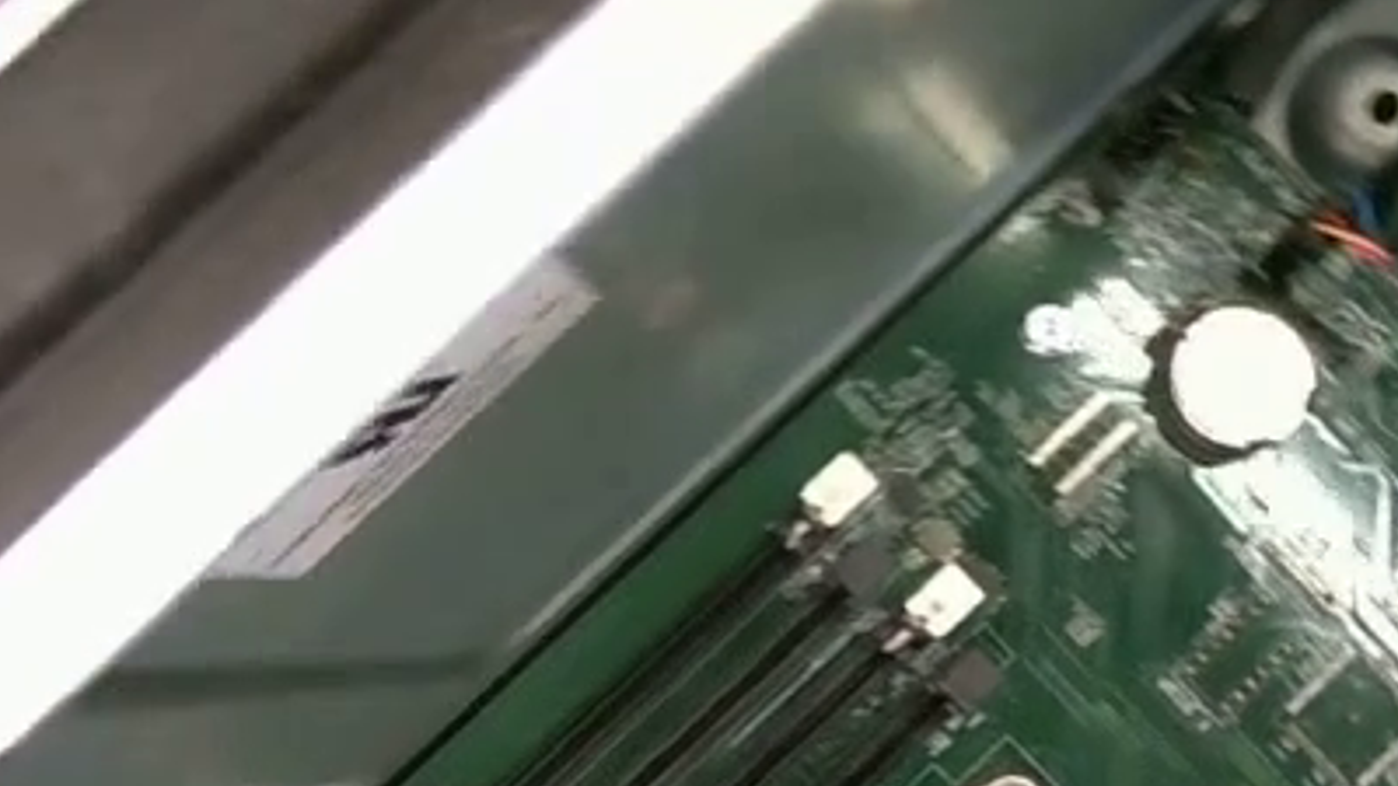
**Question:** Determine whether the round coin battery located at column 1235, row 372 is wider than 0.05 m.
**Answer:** no

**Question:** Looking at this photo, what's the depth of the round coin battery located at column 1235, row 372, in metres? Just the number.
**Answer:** 0.199

